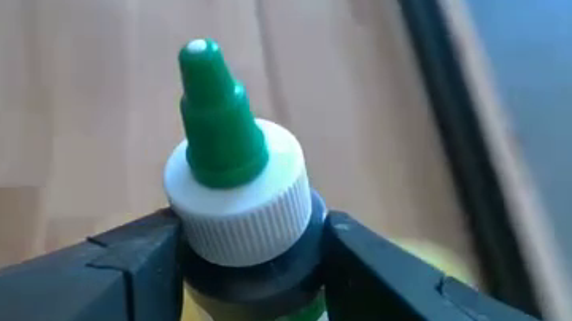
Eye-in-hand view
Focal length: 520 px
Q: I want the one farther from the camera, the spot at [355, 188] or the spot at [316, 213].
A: The spot at [355, 188] is the more distant one.
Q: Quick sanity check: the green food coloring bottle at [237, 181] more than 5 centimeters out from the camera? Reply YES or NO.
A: YES
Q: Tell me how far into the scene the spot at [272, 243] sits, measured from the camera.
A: Maybe 9 centimeters.
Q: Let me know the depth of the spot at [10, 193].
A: 28 centimeters or so.
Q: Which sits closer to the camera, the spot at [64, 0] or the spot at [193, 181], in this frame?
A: The spot at [193, 181] is closer to the camera.
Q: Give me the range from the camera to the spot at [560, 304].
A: Looks like 27 centimeters.
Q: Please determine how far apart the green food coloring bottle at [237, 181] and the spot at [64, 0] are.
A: They're about 31 centimeters apart.
